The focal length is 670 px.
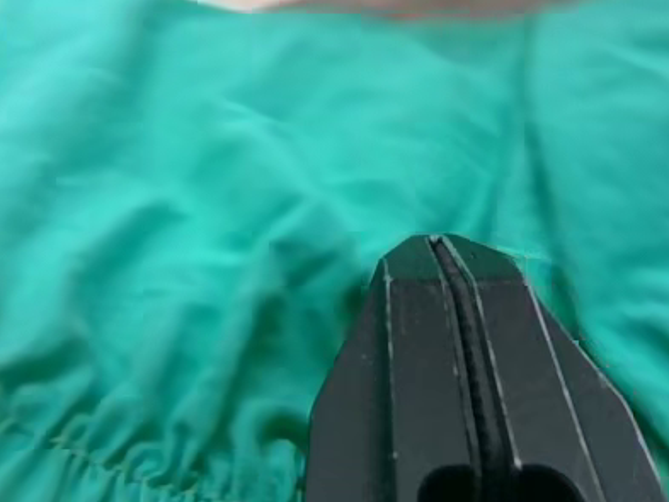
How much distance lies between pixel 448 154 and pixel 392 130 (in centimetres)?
1.2

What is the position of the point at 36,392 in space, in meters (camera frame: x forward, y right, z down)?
(0.083, -0.036, 0.017)

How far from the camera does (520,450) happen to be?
5.8cm

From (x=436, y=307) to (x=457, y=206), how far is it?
0.042 meters

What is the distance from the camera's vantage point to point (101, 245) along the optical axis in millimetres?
99

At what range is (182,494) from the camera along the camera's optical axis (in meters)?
0.080

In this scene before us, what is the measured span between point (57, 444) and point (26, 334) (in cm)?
1.4

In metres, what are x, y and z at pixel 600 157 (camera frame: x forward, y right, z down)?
(0.107, 0.044, -0.015)

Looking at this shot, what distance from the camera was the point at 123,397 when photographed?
0.084 meters

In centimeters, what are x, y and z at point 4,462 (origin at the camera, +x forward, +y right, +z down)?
(7.9, -3.8, 2.4)

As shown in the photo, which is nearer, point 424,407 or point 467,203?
point 424,407

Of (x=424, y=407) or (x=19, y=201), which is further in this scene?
(x=19, y=201)

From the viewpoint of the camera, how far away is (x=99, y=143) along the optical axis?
0.405 feet

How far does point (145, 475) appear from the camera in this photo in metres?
0.080

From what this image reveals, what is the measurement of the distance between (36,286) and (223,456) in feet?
0.114

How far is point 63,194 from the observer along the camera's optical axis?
0.111m

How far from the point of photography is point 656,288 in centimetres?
9.4

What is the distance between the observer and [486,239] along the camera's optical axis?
10.5cm

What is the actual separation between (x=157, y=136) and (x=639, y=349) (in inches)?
3.63

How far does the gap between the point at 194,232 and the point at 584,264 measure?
0.196 feet
